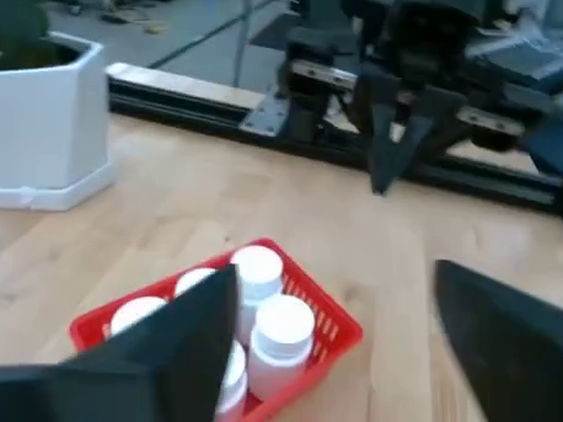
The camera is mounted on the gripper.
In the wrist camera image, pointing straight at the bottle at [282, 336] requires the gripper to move down.
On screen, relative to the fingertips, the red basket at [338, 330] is lower.
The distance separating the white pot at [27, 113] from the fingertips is 0.34 m.
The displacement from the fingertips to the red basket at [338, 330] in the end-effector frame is 0.02 m to the right, 0.12 m down and 0.13 m forward.
